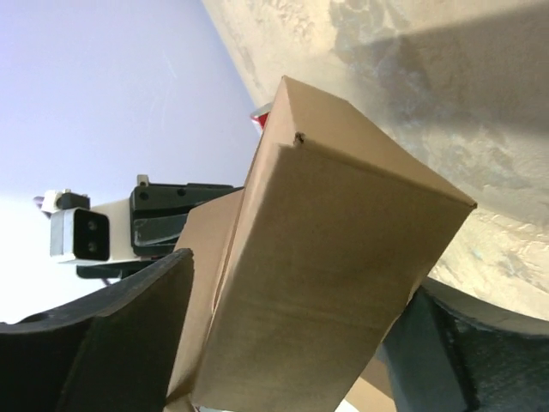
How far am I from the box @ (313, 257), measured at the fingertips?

approx. 6.6 cm

